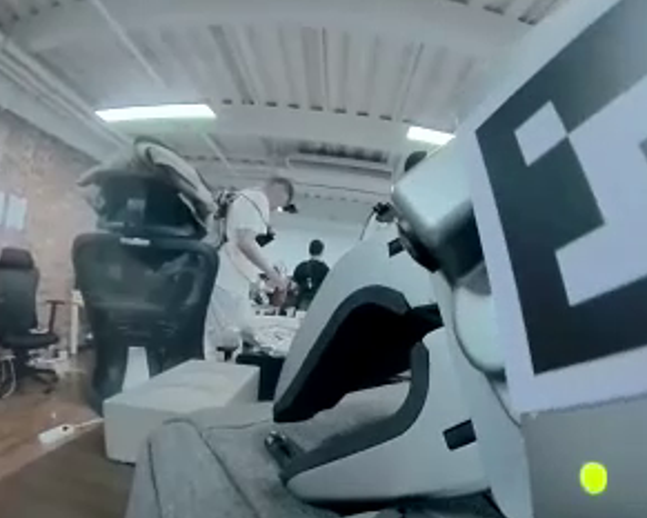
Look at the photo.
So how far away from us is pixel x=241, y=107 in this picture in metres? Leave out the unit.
3.82

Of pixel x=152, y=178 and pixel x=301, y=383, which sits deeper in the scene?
pixel x=152, y=178

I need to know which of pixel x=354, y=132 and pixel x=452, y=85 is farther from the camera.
pixel x=354, y=132

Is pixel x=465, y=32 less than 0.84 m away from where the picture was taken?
No.

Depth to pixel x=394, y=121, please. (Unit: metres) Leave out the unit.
3.71

